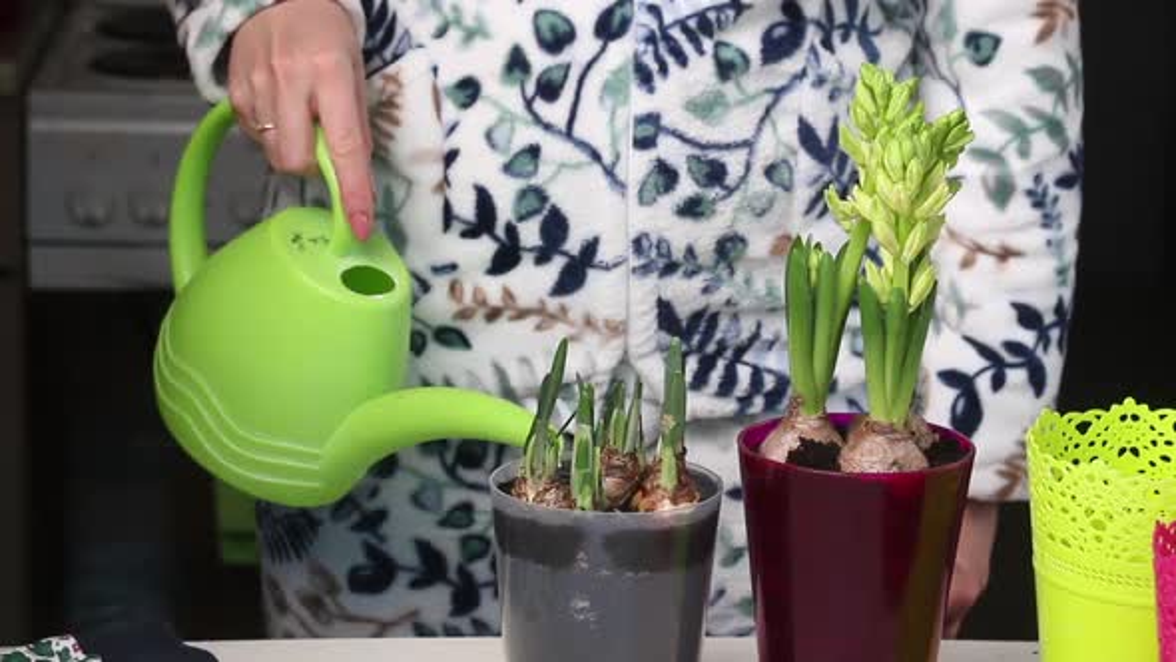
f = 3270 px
As seen in the photo, which lies farther from the camera: the green plastic watering can or the green sprout seen at (x=897, y=228)?
The green plastic watering can lies farther out.
In terms of distance from the camera, does point (x=335, y=347) exceed the plant stem seen at (x=800, y=324)? Write 1 for yes and 0 for no.
1
How far into the scene is point (x=256, y=405), counting from the camera?
The camera is 2.07m from point (x=256, y=405).
i need the depth for point (x=790, y=66)
It's about 2.19m away.
Calculate the distance from the plant stem seen at (x=800, y=324) to the green sprout seen at (x=897, y=228).
Straight line: 0.08m.
Depth of point (x=662, y=142) from the viewer?
Roughly 2.19m from the viewpoint.
